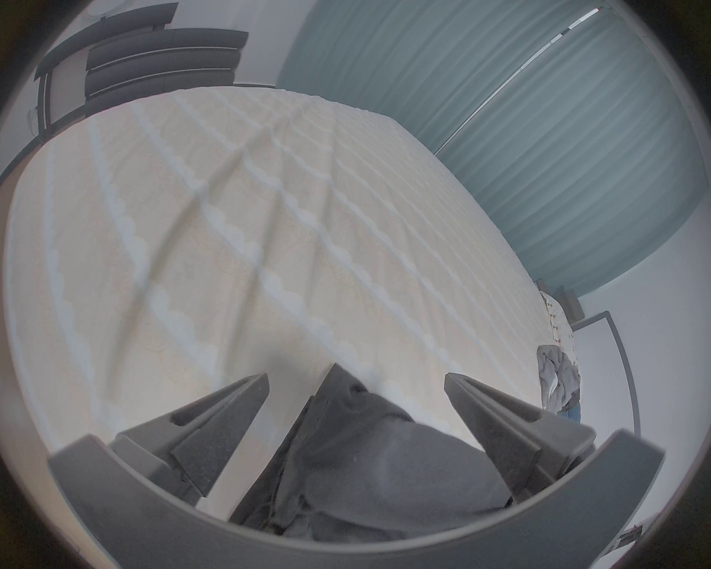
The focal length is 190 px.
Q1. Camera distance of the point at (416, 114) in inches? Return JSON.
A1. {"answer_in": 40.8}

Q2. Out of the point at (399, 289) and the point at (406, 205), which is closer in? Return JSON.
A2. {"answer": "point at (399, 289)"}

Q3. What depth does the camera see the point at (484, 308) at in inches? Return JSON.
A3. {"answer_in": 13.2}

